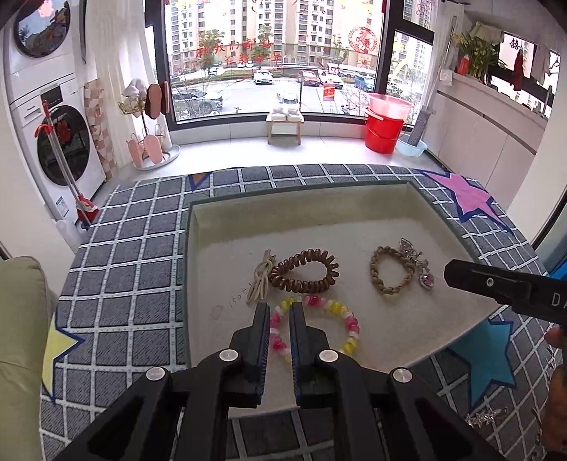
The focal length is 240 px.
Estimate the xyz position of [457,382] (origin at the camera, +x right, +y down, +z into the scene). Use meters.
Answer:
(0.156, 0.130, 0.135)

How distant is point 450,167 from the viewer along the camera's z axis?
61.09 inches

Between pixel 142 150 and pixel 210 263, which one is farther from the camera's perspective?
pixel 142 150

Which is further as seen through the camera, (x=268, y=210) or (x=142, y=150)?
(x=142, y=150)

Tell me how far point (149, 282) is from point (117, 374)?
0.10m

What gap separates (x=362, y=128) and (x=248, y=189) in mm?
1881

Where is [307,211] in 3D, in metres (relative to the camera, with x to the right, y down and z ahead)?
(0.028, -0.022, 0.272)

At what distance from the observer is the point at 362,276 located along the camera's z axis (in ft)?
0.71

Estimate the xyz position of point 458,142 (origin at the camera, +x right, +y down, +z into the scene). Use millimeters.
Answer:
(1361, -717, 1400)

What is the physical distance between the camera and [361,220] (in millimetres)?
276

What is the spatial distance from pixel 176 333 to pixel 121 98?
174.8 centimetres

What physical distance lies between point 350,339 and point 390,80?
85.26 inches

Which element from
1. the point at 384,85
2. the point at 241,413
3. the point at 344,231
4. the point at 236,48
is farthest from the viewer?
the point at 384,85

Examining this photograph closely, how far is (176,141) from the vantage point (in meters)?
1.73

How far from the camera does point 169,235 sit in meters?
0.25

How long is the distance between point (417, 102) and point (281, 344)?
2356 millimetres

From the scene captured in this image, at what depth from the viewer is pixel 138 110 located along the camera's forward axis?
1.23 metres

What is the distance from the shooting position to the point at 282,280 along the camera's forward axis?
19.4 centimetres

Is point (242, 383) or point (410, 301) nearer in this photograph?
point (242, 383)

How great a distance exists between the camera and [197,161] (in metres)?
1.52

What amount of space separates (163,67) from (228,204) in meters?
1.81

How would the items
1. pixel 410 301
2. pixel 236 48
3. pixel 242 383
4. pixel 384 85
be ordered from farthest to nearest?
pixel 384 85
pixel 236 48
pixel 410 301
pixel 242 383

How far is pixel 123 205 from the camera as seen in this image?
0.29 metres
